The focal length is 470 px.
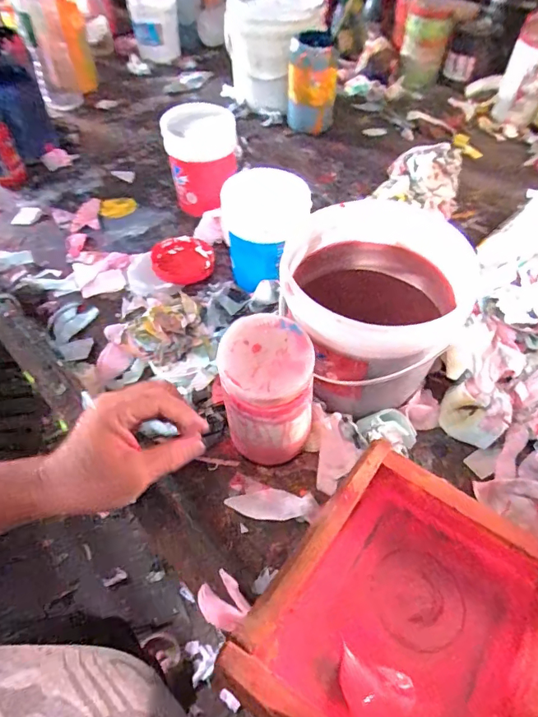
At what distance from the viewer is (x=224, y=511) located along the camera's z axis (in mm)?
523

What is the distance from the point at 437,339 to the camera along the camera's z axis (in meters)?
0.461

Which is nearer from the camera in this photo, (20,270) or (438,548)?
(438,548)

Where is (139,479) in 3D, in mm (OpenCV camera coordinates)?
(-107, 100, 393)

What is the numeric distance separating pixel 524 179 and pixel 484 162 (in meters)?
0.083

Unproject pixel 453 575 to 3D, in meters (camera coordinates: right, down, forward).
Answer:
(0.178, 0.210, 0.457)

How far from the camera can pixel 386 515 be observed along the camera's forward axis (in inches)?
19.19

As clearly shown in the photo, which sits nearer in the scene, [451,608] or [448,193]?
[451,608]

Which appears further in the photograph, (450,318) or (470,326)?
(470,326)

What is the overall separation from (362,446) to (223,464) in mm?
161

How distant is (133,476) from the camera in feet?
1.274

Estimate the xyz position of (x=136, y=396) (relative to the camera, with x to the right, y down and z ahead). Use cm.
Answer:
(-11.2, 3.3, 40.4)

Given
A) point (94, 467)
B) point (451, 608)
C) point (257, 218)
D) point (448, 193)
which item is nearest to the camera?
point (94, 467)

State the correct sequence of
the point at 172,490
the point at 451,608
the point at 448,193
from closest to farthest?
the point at 451,608
the point at 172,490
the point at 448,193

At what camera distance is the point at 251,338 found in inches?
17.73

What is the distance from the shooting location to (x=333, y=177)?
0.899m

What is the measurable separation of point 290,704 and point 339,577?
0.122 metres

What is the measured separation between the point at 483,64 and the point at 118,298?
1.005 m

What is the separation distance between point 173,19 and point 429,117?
0.652 metres

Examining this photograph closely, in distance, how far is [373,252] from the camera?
22.81 inches

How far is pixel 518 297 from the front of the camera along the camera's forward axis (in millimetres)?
603

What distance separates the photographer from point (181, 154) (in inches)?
29.30

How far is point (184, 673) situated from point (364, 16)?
1715 mm
